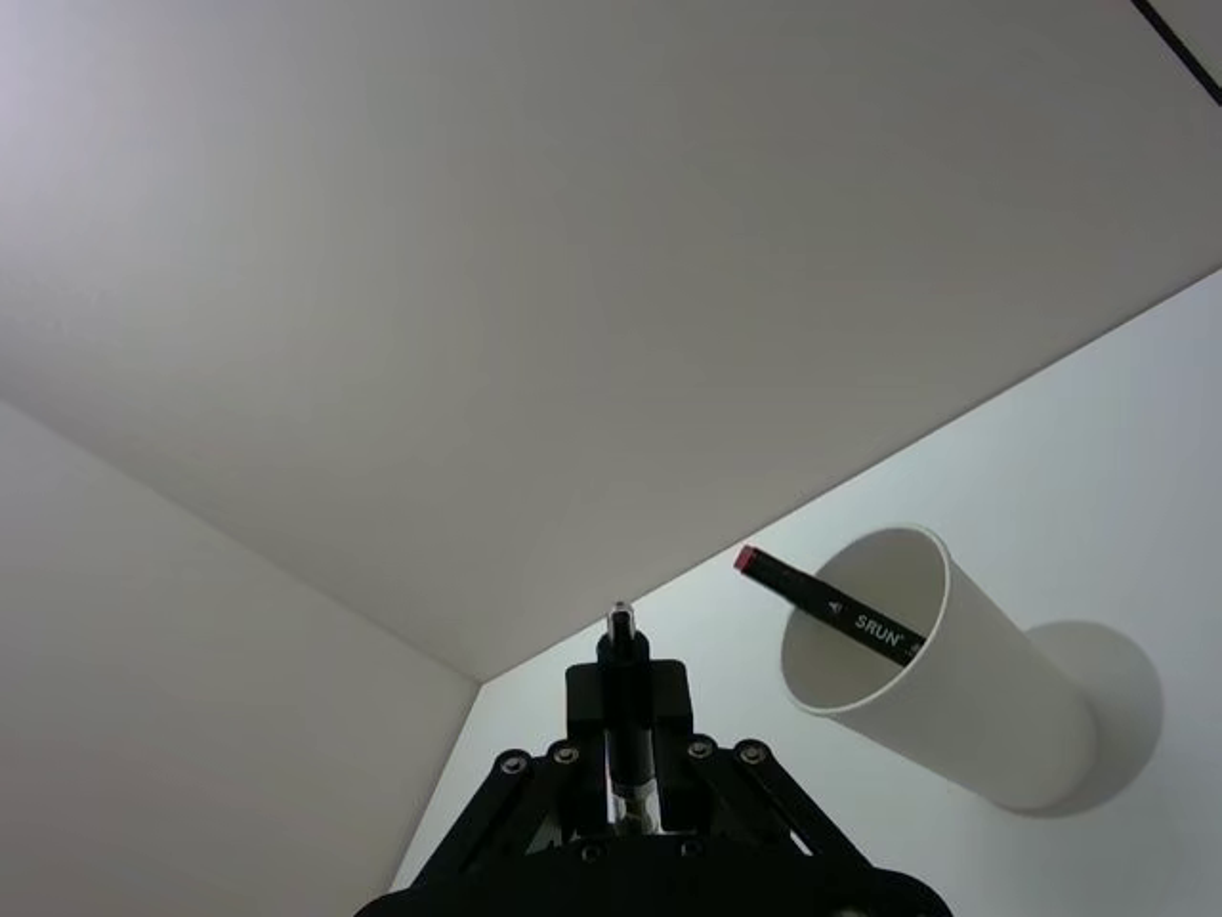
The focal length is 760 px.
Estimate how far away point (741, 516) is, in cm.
65.9
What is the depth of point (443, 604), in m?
0.921
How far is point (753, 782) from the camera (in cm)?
14.2
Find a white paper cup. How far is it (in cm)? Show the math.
Pixel: (982, 711)
Edges: (879, 741), (1009, 621)
Apparent size = √((1009 − 879)² + (741 − 621)²) = 177 px
Real size ≈ 7.0 cm
Depth = focal length × real size / apparent size = 760 × 7.0 / 177 = 30.1 cm
